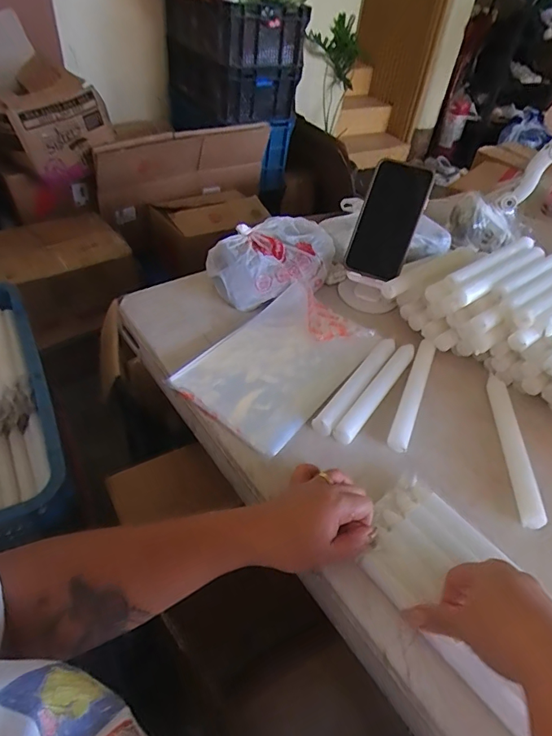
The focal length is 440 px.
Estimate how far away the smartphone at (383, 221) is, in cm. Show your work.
Edges: (409, 164), (367, 277)
True size parallel to the image plane ≈ 16.7 cm
Size in the image = sqrt((409 - 367)^2 + (277 - 164)^2) = 121 px
Distance = focal length * true size / size in the image = 440 * 16.7 / 121 = 60.7 cm
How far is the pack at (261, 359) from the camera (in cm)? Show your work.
Edges: (324, 305), (217, 421)
True size parallel to the image plane ≈ 19.6 cm
Size in the image = sqrt((324 - 217)^2 + (421 - 305)^2) = 158 px
Distance = focal length * true size / size in the image = 440 * 19.6 / 158 = 54.6 cm
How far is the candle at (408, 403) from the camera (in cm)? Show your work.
Edges: (429, 341), (394, 451)
True size parallel to the image plane ≈ 13.9 cm
Size in the image = sqrt((429 - 394)^2 + (451 - 341)^2) = 115 px
Distance = focal length * true size / size in the image = 440 * 13.9 / 115 = 53.2 cm
